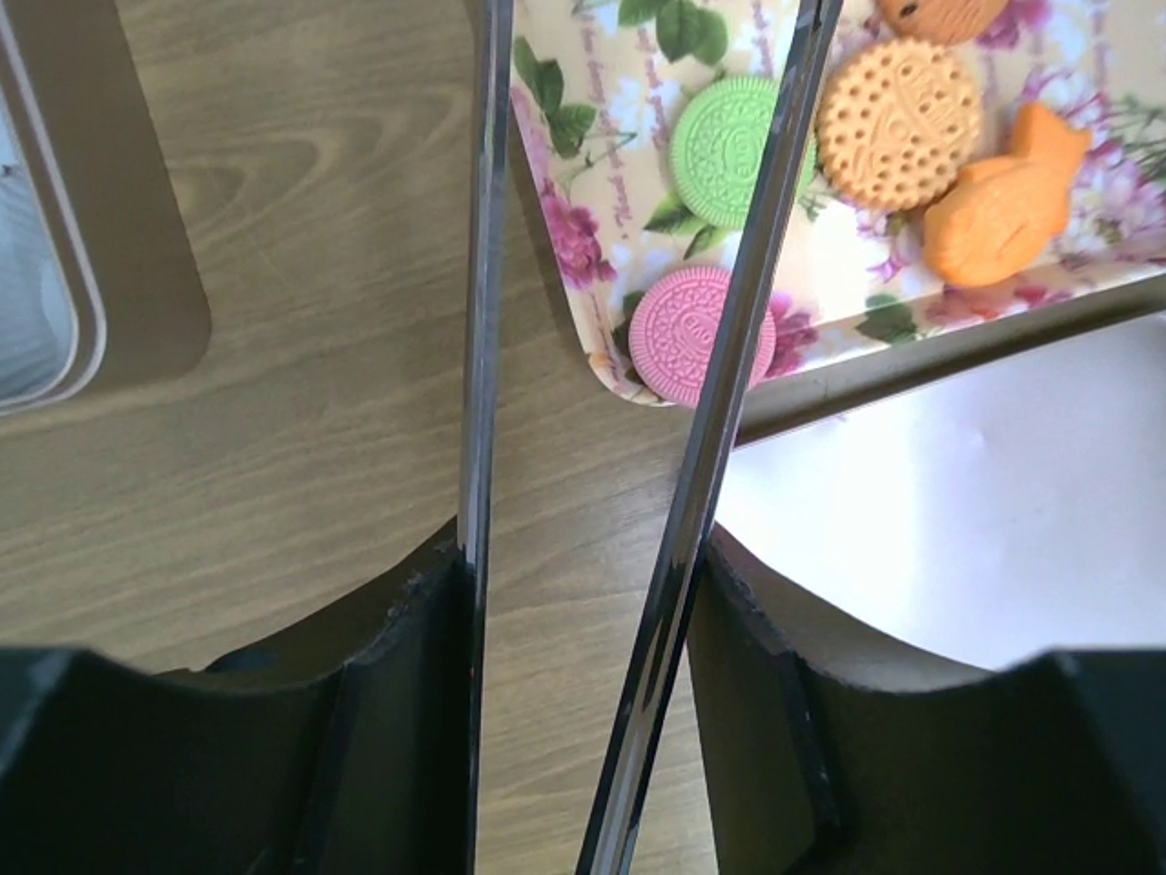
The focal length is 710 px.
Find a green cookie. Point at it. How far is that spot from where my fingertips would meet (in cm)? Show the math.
Where the fingertips would meet: pixel (580, 527), depth ≈ 14.9 cm
Green cookie: pixel (718, 137), depth ≈ 21.4 cm
Forward = object depth − fingertip depth = 21.4 − 14.9 = 6.5 cm
Right of the fingertips ≈ 4.1 cm
Down from the fingertips ≈ -11.0 cm
Straight-line distance = √(forward² + right² + down²) = √(6.5² + 4.1² + (-11.0)²) = 13.4 cm
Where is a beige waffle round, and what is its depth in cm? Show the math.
Position in the image: (900, 117)
Edge pixels: (900, 39), (900, 208)
Size in the image = 208 − 39 = 169 px
True size ≈ 4.7 cm
Distance = focal length × true size / size in the image = 710 × 4.7 / 169 = 19.7 cm
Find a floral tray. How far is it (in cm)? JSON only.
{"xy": [609, 72], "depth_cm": 21.8}
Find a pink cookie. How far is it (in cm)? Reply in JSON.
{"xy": [678, 314], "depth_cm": 22.1}
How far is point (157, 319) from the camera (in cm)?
20.7
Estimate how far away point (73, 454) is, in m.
0.24
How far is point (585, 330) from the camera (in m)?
0.22
